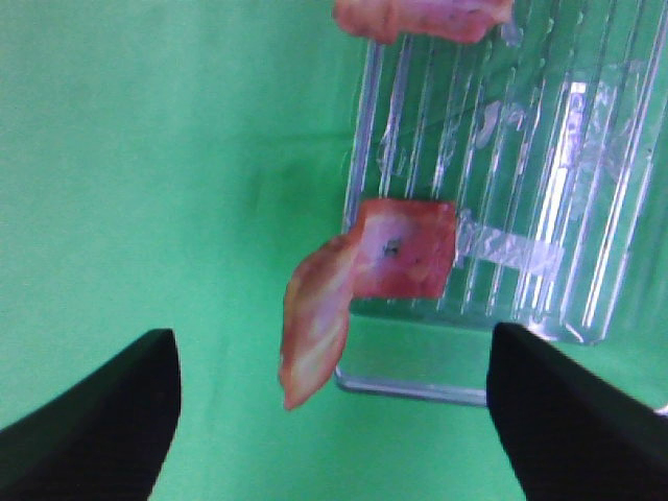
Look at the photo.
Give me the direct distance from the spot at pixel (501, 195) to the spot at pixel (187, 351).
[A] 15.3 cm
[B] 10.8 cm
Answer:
[A]
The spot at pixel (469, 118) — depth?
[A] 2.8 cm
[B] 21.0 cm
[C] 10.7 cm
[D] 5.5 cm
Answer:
[B]
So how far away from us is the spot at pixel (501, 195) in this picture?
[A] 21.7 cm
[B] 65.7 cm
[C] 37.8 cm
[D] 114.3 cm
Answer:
[A]
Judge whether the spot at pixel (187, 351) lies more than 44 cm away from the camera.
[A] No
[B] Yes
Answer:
[A]
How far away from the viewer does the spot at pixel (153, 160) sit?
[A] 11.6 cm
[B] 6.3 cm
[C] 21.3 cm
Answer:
[C]
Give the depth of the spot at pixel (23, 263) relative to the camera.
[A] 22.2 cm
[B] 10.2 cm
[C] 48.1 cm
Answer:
[A]
